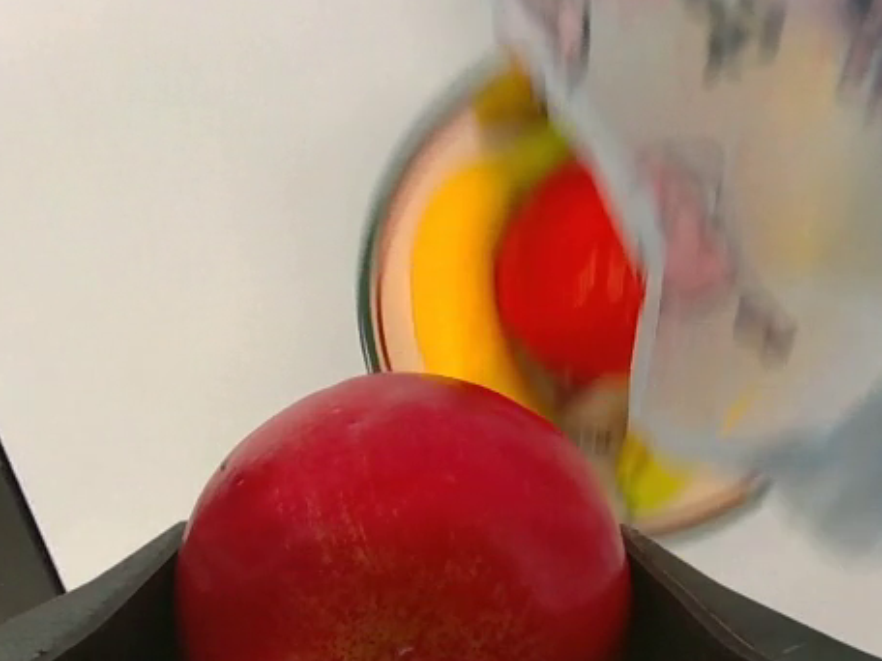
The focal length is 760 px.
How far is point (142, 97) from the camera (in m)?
0.323
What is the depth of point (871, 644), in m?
0.324
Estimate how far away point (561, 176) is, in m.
0.265
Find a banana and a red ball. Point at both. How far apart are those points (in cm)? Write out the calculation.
Banana: pixel (463, 273), depth ~ 27.8 cm
Red ball: pixel (565, 273), depth ~ 26.1 cm
Difference across the image ~ 3.4 cm
Depth difference = 27.8 - 26.1 = 1.7 cm
Straight-line distance = sqrt(difference across the image**2 + depth difference**2) = sqrt(3.4**2 + 1.7**2) = 3.8 cm
